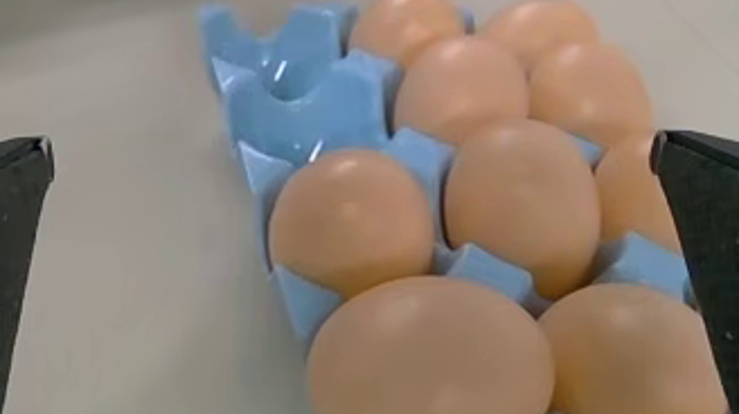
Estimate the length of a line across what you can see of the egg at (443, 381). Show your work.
Actual size ≈ 5.3 cm
Opposite edges: (307, 381), (553, 381)
Size in the image = 553 - 307 = 246 px
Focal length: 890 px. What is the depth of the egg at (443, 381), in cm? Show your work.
Depth = focal length × actual size / size in the image = 890 × 5.3 / 246 = 19.2 cm
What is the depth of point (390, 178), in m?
0.234
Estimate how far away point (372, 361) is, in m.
0.187
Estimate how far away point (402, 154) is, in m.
0.262
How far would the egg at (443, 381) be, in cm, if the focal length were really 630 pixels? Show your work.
Depth = focal length × actual size / size in the image = 630 × 5.3 / 246 = 13.6 cm
